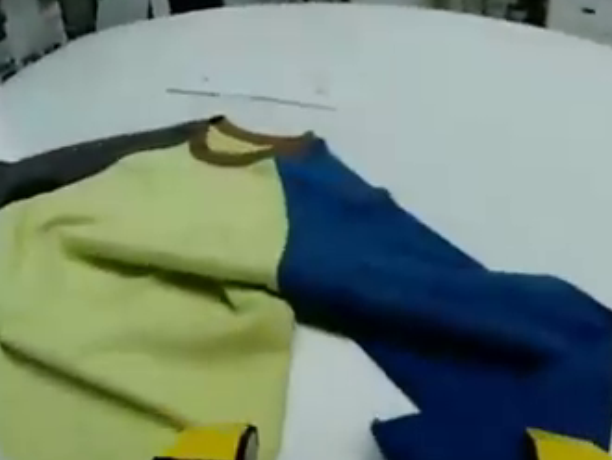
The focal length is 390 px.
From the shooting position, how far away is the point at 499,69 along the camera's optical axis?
463mm

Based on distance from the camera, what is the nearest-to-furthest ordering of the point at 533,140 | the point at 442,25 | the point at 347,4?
the point at 533,140
the point at 442,25
the point at 347,4

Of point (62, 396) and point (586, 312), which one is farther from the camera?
point (62, 396)

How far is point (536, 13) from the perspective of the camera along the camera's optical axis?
3.485 metres

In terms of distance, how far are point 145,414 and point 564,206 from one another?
0.307 meters

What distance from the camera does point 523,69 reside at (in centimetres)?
46.3

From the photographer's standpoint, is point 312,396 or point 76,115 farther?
point 76,115

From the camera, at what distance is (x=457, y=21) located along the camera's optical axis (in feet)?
2.258

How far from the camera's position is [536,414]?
140 millimetres

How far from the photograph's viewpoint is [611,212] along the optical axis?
235 millimetres

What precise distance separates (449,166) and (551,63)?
14.92 inches

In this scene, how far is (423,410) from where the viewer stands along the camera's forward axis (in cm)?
15.9

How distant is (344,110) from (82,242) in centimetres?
28.1

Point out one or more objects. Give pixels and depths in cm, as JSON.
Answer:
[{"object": "brown collar", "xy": [251, 141], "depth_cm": 35.9}, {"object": "blue sleeve", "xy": [451, 332], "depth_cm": 17.2}]

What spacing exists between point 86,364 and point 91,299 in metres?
0.053

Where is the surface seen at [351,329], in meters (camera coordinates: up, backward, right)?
(-0.051, -0.197, 0.023)

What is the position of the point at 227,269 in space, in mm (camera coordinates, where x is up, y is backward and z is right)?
(-22, -218, -45)

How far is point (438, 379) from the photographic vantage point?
0.548ft
